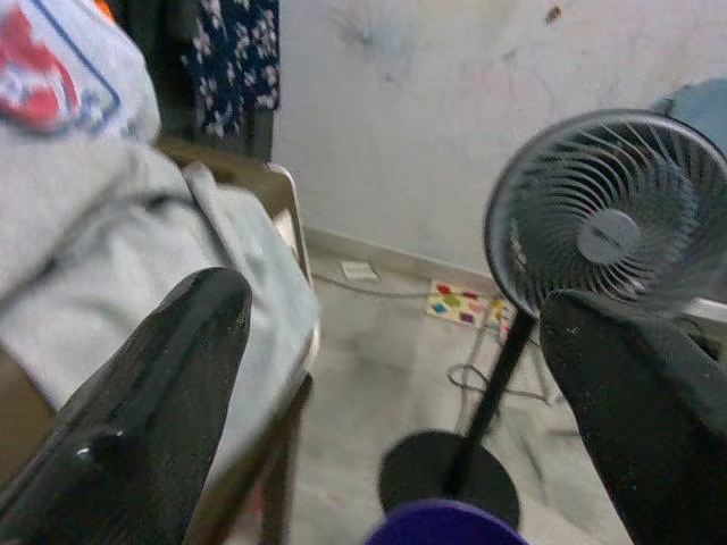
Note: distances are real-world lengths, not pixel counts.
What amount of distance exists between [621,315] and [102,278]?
24.0 centimetres

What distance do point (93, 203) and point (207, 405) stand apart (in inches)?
8.57

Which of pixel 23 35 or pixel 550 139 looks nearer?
pixel 23 35

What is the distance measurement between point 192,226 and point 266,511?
0.637 m

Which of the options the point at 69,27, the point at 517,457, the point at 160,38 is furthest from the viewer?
the point at 517,457

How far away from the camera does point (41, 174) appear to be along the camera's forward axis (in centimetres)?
23.7

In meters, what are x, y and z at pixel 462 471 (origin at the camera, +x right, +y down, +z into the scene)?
(0.186, 0.390, 0.892)

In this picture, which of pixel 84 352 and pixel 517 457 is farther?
pixel 517 457

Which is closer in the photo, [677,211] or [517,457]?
[677,211]

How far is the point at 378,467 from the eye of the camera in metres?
0.968

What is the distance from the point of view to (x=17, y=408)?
0.198 meters

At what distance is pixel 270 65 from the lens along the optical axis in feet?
3.741

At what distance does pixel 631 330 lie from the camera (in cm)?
7.5

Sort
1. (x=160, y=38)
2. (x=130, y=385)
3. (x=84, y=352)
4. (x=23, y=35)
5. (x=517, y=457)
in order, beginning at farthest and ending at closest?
1. (x=517, y=457)
2. (x=160, y=38)
3. (x=23, y=35)
4. (x=84, y=352)
5. (x=130, y=385)

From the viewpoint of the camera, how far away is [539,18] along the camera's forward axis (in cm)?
118.4

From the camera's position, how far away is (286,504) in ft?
2.440

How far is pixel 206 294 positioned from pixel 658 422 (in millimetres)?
76

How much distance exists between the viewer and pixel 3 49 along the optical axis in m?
0.274

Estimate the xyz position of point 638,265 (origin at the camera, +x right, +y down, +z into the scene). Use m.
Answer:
(0.319, -0.007, 0.537)

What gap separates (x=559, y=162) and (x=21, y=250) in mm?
501

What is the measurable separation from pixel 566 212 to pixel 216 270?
517 millimetres

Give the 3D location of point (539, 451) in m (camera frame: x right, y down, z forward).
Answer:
(0.403, 0.422, 1.075)

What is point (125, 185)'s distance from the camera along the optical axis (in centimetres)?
26.6
